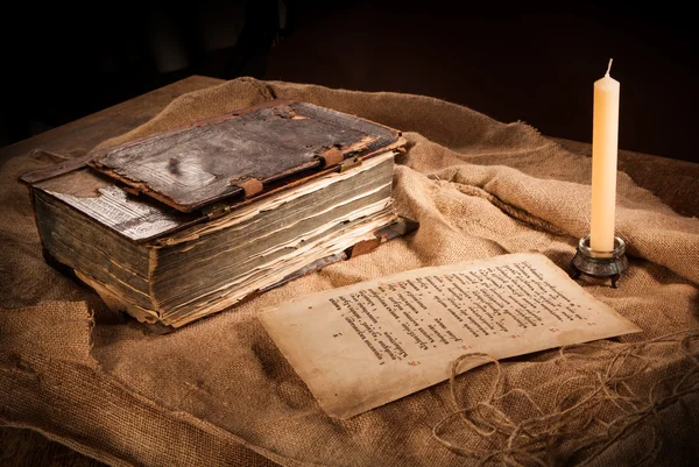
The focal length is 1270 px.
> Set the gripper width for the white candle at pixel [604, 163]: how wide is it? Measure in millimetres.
20
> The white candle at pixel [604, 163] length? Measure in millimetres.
162
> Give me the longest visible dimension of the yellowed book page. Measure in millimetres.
285
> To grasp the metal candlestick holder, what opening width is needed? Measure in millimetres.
49
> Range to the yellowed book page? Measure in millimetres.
1036
